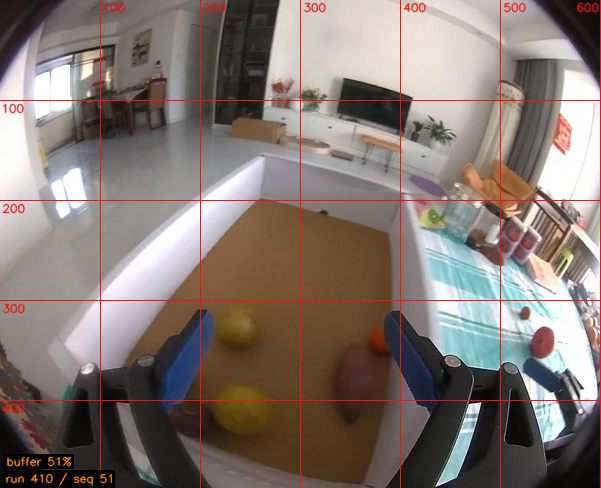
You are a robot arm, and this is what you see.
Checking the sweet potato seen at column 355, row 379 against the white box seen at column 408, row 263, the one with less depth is the sweet potato.
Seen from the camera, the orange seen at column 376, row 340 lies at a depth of 23.7 cm.
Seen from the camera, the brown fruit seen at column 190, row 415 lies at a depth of 15.0 cm.
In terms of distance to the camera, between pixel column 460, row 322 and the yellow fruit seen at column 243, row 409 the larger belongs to pixel column 460, row 322.
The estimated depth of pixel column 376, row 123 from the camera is 241.7 cm.
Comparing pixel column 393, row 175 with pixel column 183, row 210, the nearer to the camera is pixel column 183, row 210.
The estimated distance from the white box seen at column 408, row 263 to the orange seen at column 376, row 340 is 11.7 cm.
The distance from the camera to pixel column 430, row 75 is 183.9 cm.
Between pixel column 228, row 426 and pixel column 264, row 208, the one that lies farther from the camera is pixel column 264, row 208.
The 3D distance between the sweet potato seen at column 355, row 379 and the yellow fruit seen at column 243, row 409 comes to 11.4 cm.
